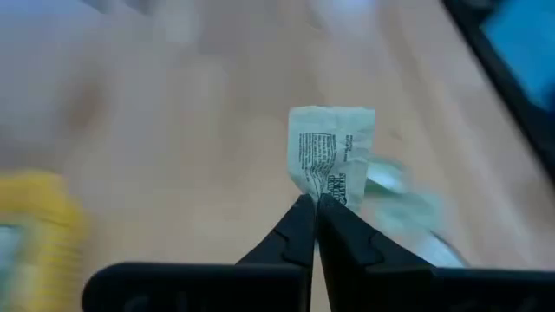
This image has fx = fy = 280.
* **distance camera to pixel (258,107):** 28.0 cm
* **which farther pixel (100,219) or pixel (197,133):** Pixel (197,133)
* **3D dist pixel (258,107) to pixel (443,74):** 20.3 cm
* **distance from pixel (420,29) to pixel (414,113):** 12.6 cm
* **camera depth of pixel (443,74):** 30.1 cm
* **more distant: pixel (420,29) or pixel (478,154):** Pixel (420,29)
